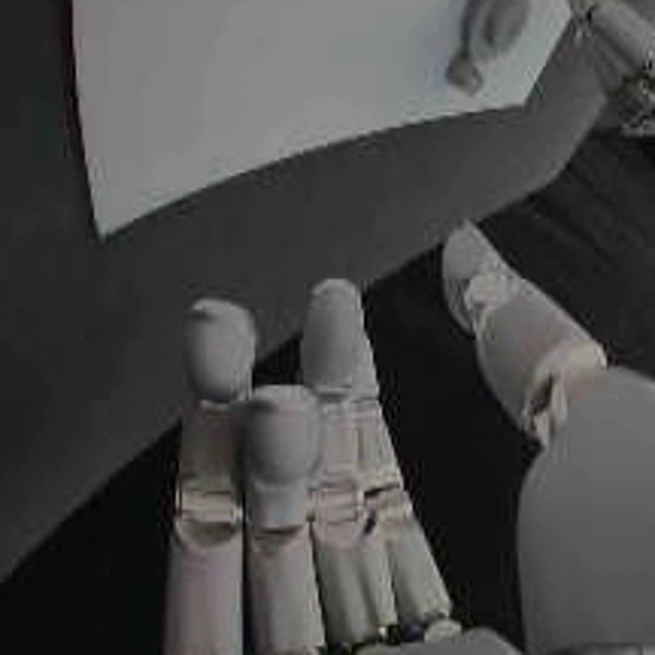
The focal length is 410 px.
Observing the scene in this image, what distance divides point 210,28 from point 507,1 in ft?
0.625

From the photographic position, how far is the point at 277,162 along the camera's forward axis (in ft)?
0.793

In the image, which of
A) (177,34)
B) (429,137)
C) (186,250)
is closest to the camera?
(177,34)

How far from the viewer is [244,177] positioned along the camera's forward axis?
231mm

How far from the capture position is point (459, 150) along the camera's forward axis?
0.387 metres

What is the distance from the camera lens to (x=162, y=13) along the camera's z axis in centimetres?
13.3

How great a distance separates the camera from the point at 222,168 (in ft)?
0.671

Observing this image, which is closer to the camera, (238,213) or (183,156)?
(183,156)

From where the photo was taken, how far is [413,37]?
22.2cm

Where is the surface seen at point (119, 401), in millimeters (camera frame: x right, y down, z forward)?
(-142, 35, 265)

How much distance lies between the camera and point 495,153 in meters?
0.458

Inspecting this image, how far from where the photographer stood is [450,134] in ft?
1.157

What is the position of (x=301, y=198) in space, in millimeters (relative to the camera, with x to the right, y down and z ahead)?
(-19, -70, 280)

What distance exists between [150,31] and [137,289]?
119 mm

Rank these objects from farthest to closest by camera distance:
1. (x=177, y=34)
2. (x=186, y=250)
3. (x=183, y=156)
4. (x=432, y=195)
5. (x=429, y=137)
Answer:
1. (x=432, y=195)
2. (x=429, y=137)
3. (x=186, y=250)
4. (x=183, y=156)
5. (x=177, y=34)

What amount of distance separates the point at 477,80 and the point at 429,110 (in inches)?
1.61

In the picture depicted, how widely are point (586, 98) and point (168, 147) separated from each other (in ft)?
2.090

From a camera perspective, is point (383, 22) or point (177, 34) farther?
point (383, 22)

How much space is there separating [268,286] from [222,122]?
0.144 meters

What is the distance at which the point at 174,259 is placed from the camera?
0.762 ft

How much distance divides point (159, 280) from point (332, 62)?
0.132m

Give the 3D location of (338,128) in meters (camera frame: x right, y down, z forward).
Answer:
(0.003, -0.096, 0.242)

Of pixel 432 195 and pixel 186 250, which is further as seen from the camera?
pixel 432 195
